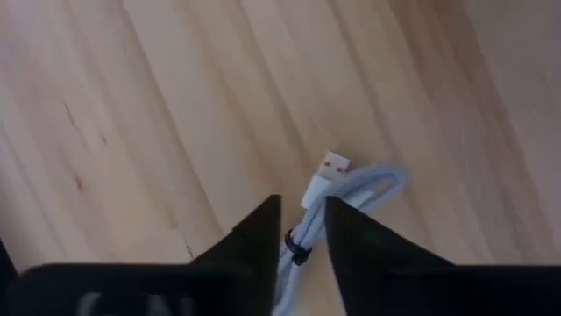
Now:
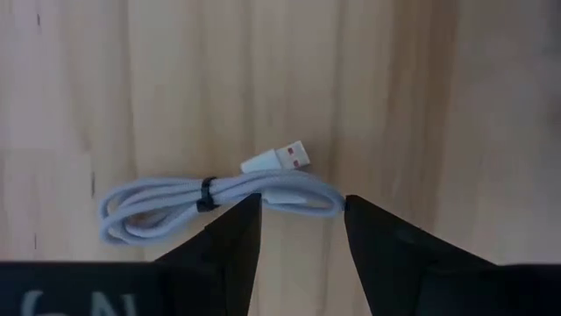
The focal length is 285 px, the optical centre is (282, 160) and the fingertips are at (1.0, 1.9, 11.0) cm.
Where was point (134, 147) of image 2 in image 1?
[210, 206]
